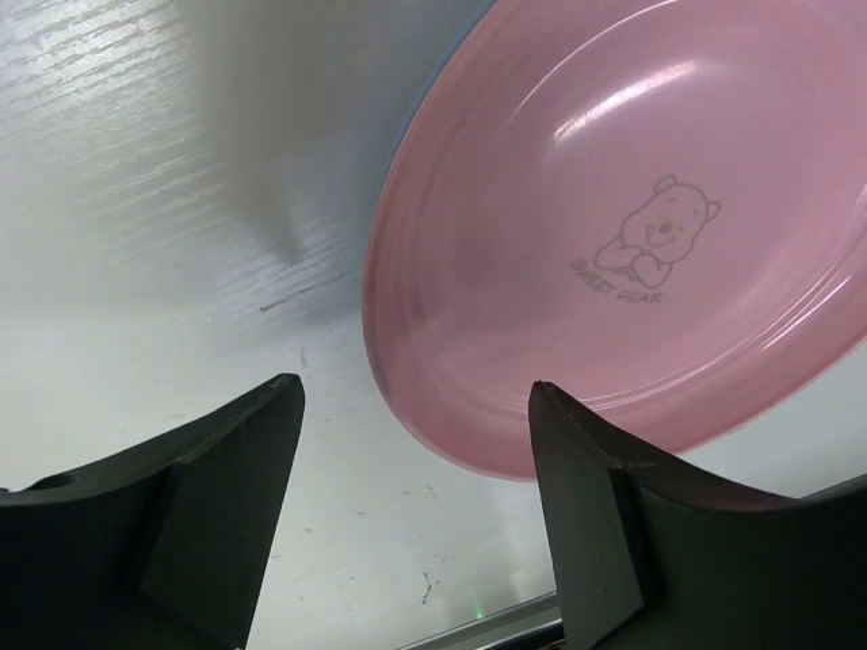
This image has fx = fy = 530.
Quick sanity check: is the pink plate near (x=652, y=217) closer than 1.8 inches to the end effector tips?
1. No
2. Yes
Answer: 1
